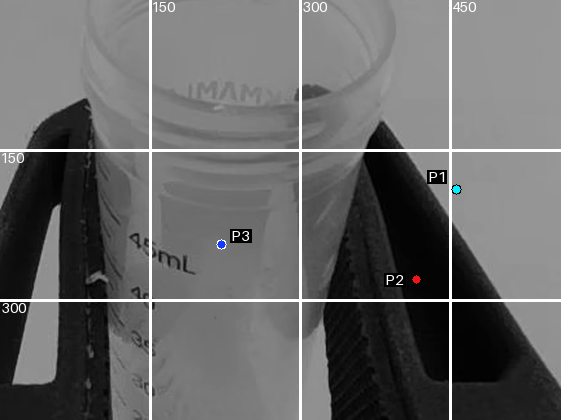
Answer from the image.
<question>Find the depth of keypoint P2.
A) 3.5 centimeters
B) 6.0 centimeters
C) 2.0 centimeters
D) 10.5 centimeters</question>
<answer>D)</answer>
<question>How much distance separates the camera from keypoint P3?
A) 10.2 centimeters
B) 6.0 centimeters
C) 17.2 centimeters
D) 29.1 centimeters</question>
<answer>A)</answer>
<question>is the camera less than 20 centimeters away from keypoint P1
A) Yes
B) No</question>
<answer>B)</answer>
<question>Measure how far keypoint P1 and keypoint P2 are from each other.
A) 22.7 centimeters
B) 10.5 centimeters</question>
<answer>A)</answer>
